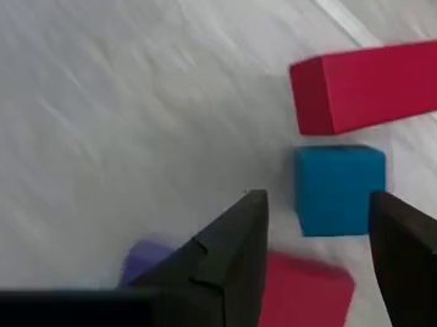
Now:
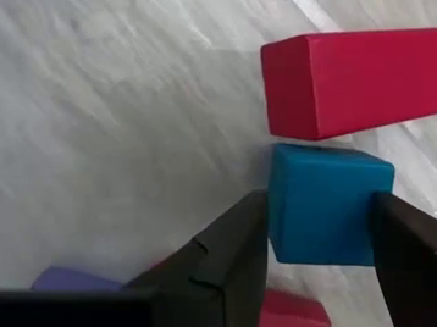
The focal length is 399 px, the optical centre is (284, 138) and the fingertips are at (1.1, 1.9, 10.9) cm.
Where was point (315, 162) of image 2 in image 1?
[327, 159]
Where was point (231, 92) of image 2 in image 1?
[268, 102]
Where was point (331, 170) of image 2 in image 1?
[341, 163]
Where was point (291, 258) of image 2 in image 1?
[314, 233]
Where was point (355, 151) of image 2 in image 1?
[362, 147]
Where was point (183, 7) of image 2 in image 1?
[226, 38]
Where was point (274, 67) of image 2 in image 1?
[299, 82]
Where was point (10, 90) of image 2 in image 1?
[104, 107]
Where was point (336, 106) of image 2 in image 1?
[348, 109]
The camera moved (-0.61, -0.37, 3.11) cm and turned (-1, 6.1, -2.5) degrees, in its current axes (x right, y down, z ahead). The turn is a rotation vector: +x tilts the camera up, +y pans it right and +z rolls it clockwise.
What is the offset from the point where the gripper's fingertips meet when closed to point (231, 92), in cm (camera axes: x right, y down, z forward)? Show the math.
In image 1: (268, 102)
Lens distortion: small
Without the rotation = (268, 102) rotated by (1, -6.1, 2.5) degrees = (227, 93)
Parallax in x = 227 - 231 = -4 px, too small to triangulate
Depth by eye: about 12.3 cm
Right of the camera = (x - centre x) * depth / focal length = (231 - 284) * 12.3 / 399 = -1.6 cm
Down from the camera = (y - centre y) * depth / focal length = (92 - 138) * 12.3 / 399 = -1.4 cm
Offset = (right, down, depth) - fingertips = (-1.6, -1.4, 12.3) - (1.1, 1.9, 10.9) = (-2.7, -3.3, 1.4) cm
If I closed now, would that point be between the fingertips? no
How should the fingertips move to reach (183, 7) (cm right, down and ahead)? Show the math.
In image 1: (226, 38)
Lens distortion: small
Without the rotation = (226, 38) rotated by (1, -6.1, 2.5) degrees = (186, 25)
Parallax in y = 25 - 7 = 18 px
Pixels from centre = 25 - 138 = -113 px
Depth = (focal length * move down - pixels from centre * move ahead) / parallax = (399 * (-0.37) - (-113) * 3.11) / 18 = (-147.63 - (-351.43)) / 18 = 203.8 / 18 = 11.3 cm
Right of the camera = (x - centre x) * depth / focal length = (183 - 284) * 11.3 / 399 = -2.9 cm
Down from the camera = (y - centre y) * depth / focal length = (7 - 138) * 11.3 / 399 = -3.7 cm
Offset = (right, down, depth) - fingertips = (-2.9, -3.7, 11.3) - (1.1, 1.9, 10.9) = (-4.0, -5.6, 0.4) cm
If I closed now, would that point be between the fingertips? no
